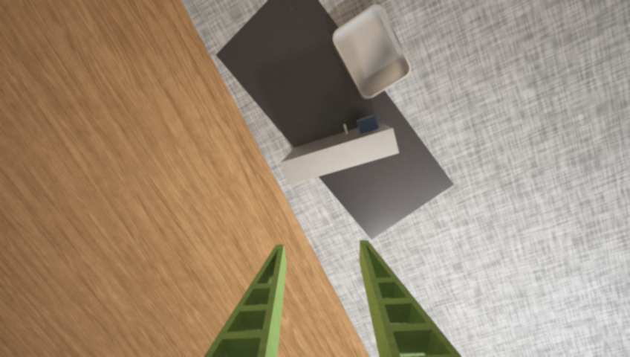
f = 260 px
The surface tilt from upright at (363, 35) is 90 degrees.
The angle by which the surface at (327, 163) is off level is 0 degrees.
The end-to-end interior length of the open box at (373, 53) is 5.1 inches.
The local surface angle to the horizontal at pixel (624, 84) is 0 degrees.
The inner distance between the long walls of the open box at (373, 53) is 3.7 inches.
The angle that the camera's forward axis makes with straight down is 17 degrees.
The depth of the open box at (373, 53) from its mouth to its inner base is 1.2 inches.
